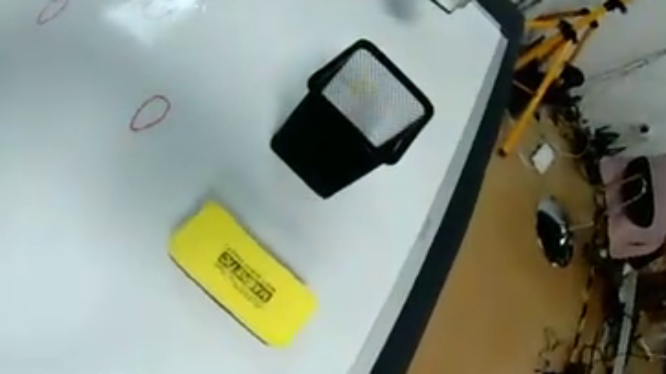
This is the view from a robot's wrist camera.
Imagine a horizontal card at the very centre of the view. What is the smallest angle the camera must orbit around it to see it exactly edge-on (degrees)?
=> Roughly 58°
